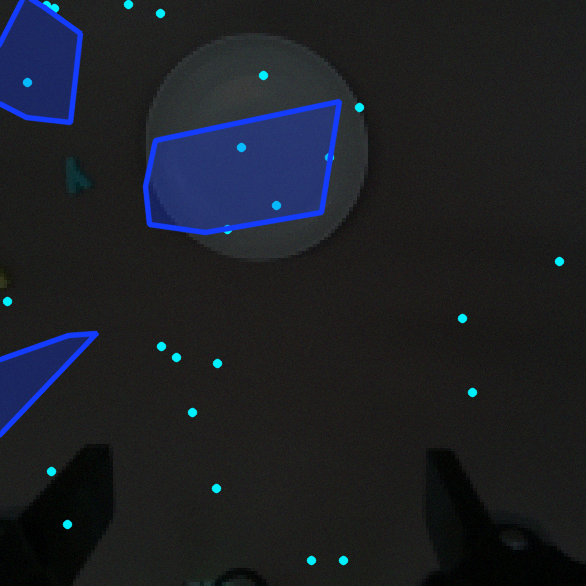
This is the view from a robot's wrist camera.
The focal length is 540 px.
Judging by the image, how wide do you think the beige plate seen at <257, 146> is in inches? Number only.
8
